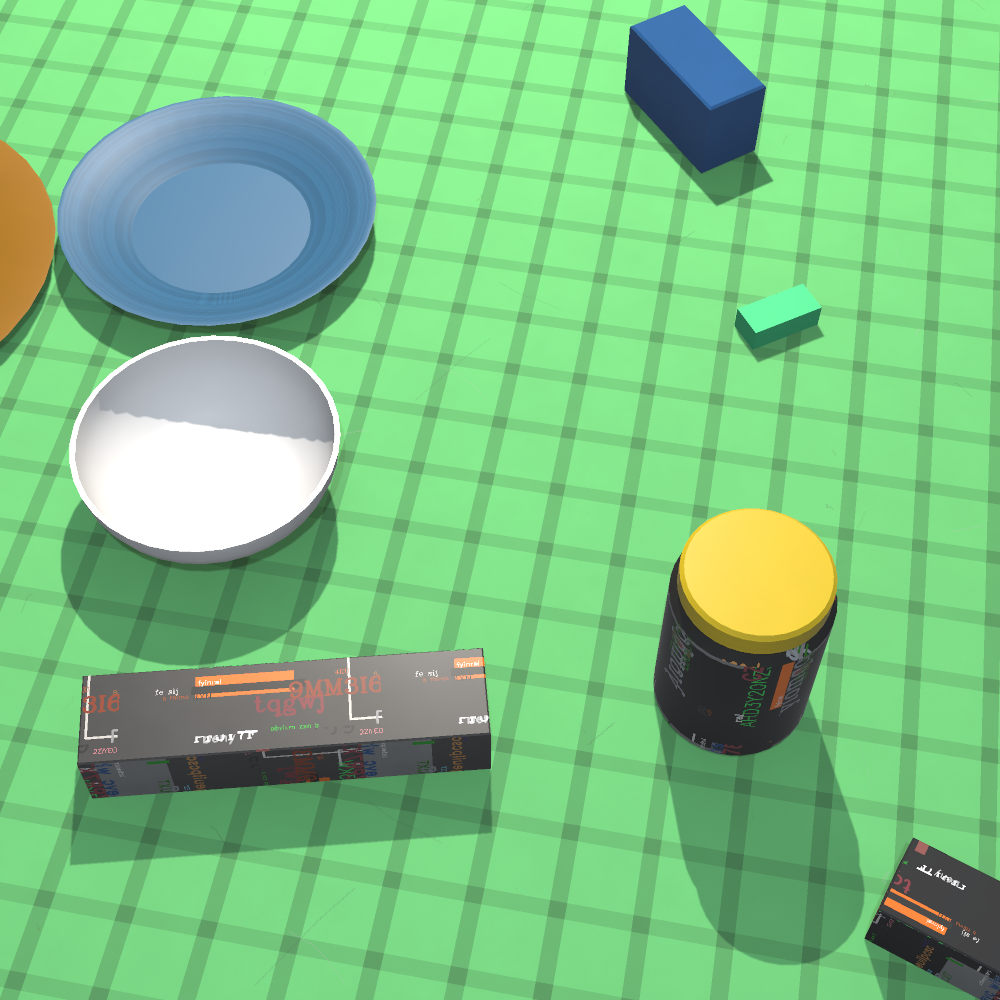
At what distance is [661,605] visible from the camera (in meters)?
0.89

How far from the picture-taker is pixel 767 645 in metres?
0.75

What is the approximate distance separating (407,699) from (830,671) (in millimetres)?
222

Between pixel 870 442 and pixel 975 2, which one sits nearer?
pixel 870 442

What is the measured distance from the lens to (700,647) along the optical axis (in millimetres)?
767

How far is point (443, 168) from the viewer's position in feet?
3.53

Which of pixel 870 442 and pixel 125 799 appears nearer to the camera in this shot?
pixel 125 799

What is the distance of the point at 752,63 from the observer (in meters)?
1.13

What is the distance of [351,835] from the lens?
0.81 meters

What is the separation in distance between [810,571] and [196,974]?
0.34 metres

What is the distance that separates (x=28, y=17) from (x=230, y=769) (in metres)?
0.61

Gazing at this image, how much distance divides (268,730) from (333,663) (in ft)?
0.15

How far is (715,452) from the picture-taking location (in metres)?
0.95

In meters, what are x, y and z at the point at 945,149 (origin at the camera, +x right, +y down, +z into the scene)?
(0.288, -0.227, 1.088)

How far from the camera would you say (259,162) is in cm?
106.9

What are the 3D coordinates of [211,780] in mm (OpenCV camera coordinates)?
(-141, 137, 819)

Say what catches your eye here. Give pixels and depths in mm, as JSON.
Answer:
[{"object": "block", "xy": [693, 88], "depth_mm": 1038}, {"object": "bowl", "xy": [205, 448], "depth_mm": 942}]

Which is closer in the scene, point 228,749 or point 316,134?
point 228,749
